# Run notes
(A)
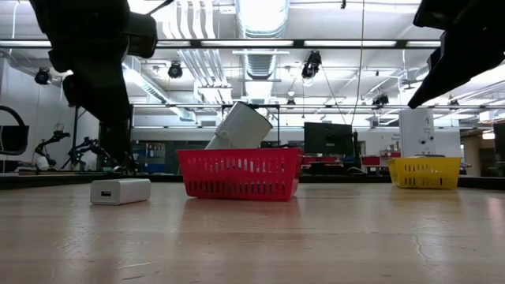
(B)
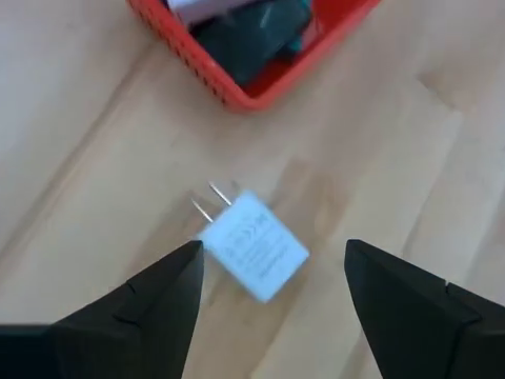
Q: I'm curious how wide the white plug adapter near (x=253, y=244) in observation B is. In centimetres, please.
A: 4.9
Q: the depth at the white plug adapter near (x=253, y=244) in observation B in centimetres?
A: 17.1
